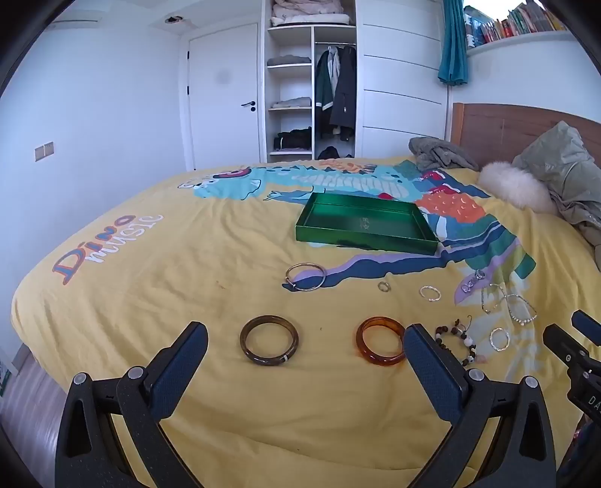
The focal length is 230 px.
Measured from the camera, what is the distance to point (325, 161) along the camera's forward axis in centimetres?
122.1

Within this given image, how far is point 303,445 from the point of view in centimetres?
16.6

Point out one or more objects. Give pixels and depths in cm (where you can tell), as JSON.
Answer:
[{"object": "small ring", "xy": [384, 287]}, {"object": "tray", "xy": [366, 242], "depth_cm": 45.2}, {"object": "dark bangle", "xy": [268, 340]}, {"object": "bed", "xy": [151, 299], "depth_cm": 31.7}, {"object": "thin bangle", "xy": [305, 276]}]

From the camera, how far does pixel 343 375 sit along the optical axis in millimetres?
238

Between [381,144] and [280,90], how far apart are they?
3.701 ft

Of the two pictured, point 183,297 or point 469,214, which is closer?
point 183,297

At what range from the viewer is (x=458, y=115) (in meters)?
1.078

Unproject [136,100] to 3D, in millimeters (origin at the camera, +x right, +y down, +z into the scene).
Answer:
(-1530, -1400, 1296)

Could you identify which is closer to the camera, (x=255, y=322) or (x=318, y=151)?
(x=255, y=322)

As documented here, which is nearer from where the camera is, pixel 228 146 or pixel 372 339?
pixel 372 339

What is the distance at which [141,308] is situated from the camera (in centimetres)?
29.6

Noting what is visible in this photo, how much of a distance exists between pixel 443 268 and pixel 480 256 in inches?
4.95

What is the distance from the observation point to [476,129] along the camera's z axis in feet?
3.074

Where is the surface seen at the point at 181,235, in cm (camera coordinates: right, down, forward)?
(-30.5, -5.1, 51.2)

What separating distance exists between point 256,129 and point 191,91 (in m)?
0.945

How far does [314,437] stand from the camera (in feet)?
0.571

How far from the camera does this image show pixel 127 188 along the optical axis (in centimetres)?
151.2

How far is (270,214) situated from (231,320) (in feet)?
1.131
